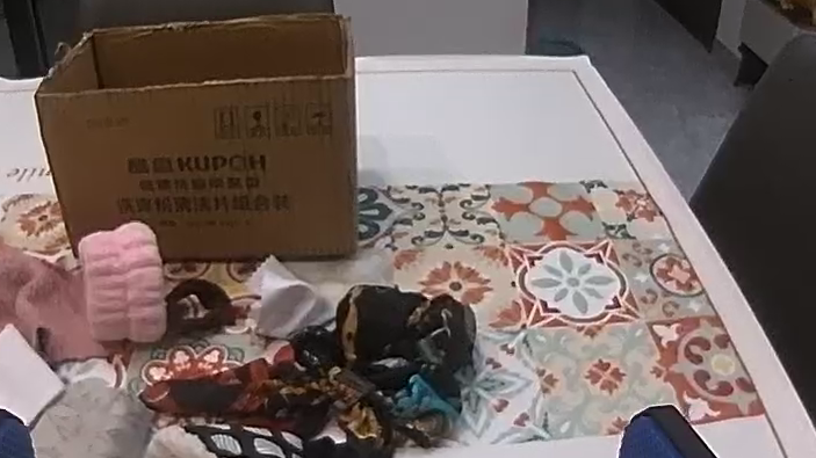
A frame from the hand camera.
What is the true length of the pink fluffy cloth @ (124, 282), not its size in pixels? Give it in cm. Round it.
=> 8 centimeters.
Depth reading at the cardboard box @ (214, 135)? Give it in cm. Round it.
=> 50 centimeters.
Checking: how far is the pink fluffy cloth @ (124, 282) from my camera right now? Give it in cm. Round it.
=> 47 centimeters.
